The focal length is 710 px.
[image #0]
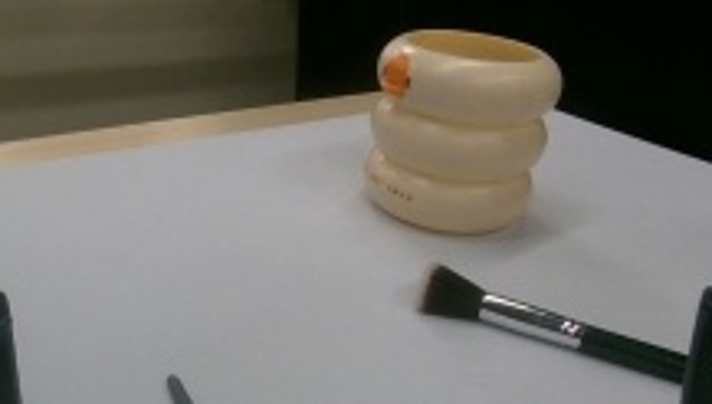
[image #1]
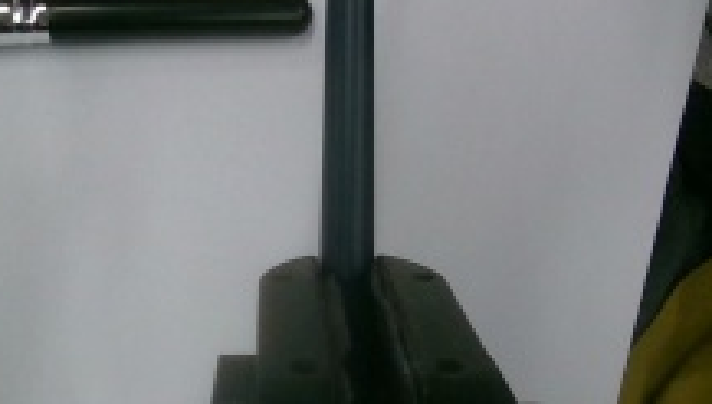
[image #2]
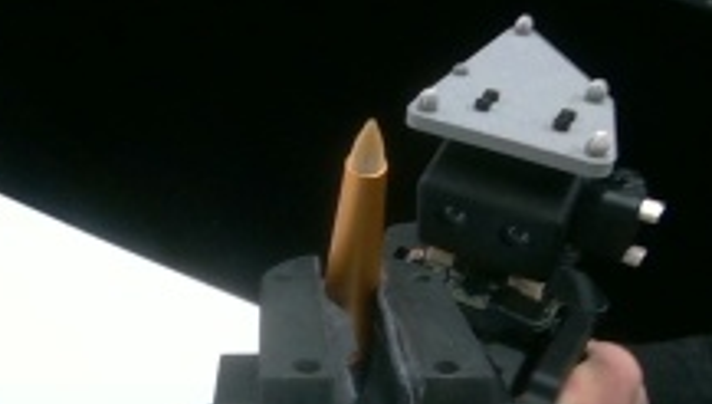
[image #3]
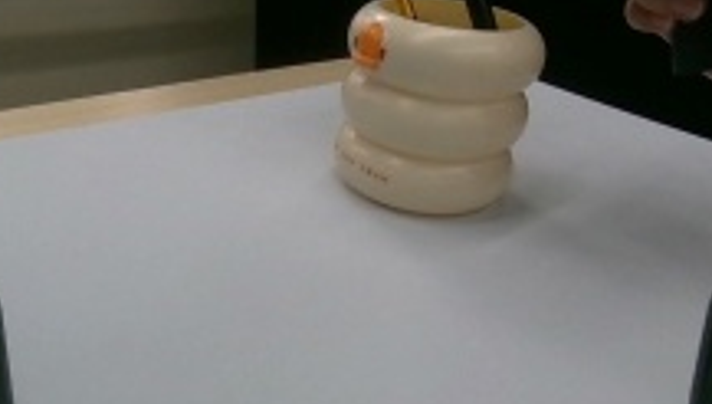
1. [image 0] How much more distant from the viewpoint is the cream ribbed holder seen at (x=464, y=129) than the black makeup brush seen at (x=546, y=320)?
approx. 7 centimetres
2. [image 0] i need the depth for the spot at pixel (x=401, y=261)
approx. 38 centimetres
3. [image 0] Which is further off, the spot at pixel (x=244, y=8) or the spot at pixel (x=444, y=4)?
the spot at pixel (x=244, y=8)
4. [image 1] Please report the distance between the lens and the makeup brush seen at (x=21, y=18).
approx. 19 centimetres
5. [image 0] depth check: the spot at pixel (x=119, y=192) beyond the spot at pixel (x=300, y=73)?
no
